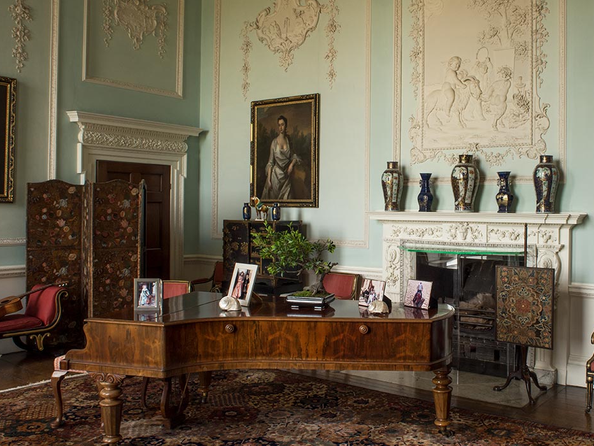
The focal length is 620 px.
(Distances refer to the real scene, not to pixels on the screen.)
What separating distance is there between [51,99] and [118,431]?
15.3 feet

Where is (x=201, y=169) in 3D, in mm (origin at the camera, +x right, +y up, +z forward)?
(-1348, 765, 9172)

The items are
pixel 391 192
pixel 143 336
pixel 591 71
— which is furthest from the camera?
pixel 391 192

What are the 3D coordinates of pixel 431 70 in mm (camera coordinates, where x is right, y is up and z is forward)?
(1488, 1687, 6769)

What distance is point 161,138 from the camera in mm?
8605

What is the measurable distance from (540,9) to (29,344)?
6498mm

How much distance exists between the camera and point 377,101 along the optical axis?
285 inches

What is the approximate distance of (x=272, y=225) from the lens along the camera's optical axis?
7.25 meters

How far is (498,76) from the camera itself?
20.5 feet

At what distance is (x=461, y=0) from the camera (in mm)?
6536

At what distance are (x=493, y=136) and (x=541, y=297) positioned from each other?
1812mm

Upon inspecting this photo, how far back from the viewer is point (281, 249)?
20.0 ft

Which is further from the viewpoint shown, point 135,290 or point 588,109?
point 588,109

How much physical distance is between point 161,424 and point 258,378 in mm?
1438

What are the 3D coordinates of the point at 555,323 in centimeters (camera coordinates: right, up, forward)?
(253, -99, 589)

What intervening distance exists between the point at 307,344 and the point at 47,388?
2.93 m

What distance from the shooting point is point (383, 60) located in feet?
23.7

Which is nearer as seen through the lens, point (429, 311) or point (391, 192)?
point (429, 311)

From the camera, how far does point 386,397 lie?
17.6ft

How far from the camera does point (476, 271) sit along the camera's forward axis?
6.35m

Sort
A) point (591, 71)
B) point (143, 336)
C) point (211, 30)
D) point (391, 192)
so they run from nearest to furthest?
1. point (143, 336)
2. point (591, 71)
3. point (391, 192)
4. point (211, 30)

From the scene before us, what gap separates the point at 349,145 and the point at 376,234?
1143 mm

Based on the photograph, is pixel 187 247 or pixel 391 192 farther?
pixel 187 247
